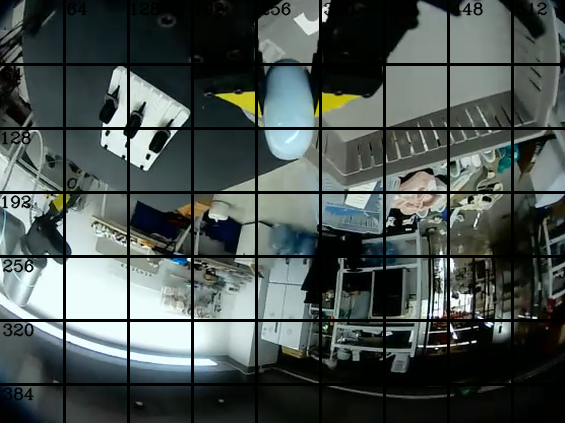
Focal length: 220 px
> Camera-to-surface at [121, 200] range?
8.2ft
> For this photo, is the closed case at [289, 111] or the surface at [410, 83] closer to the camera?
The closed case at [289, 111]
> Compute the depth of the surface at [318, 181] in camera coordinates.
2.0ft
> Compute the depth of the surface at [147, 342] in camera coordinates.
8.0ft
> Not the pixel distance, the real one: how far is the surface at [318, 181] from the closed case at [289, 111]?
1.8ft
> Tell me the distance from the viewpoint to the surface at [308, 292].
8.6ft
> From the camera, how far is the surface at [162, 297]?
9.2ft
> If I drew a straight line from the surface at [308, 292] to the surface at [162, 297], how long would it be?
7.3ft
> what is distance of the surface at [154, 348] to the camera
8.2ft
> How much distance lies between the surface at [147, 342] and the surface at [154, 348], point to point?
0.5ft
